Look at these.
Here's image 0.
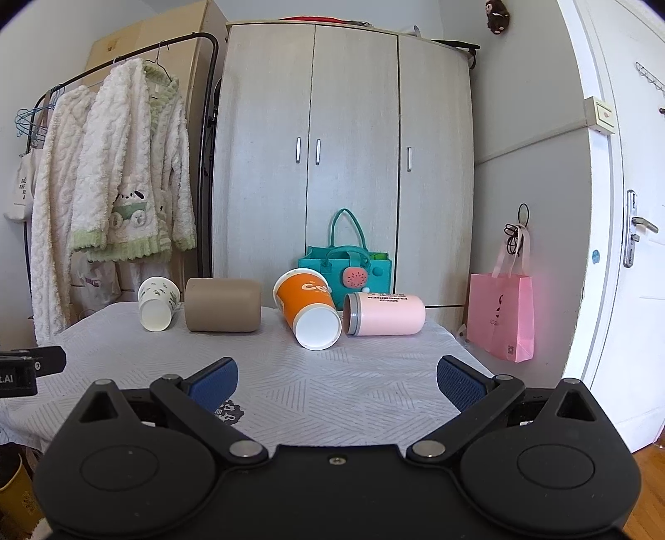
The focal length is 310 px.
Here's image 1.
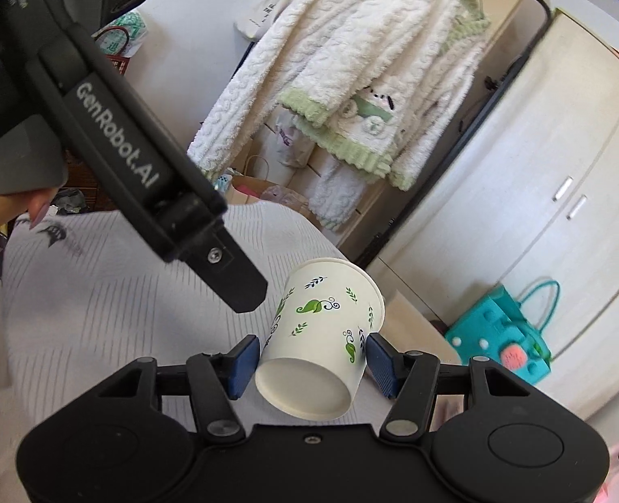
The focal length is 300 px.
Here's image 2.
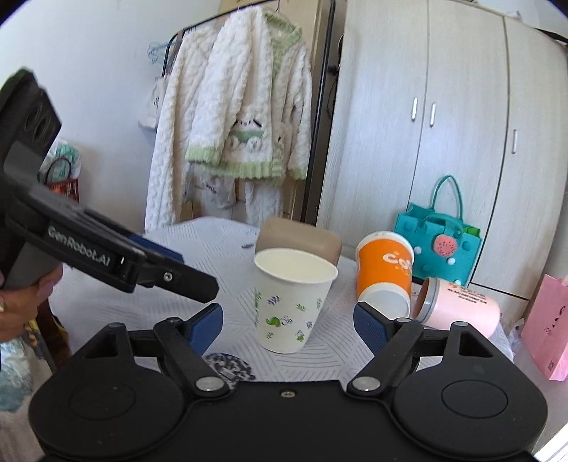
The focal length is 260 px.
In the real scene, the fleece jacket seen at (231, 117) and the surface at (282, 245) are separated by 21.8 inches, point to point.
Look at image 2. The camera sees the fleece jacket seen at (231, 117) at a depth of 27.7 inches.
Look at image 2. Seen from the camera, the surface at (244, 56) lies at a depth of 25.0 inches.
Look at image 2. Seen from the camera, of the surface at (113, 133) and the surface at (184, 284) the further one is the surface at (113, 133).
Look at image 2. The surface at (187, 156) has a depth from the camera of 28.6 inches.
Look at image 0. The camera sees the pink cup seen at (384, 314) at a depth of 16.4 inches.
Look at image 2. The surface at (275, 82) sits 30.9 inches from the camera.
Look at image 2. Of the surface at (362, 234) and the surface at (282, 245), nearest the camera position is the surface at (282, 245).
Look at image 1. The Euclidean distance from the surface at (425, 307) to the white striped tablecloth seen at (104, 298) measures 37.0 inches.
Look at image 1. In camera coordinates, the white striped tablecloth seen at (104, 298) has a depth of 7.1 inches.
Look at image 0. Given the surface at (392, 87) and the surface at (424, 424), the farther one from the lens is the surface at (392, 87).
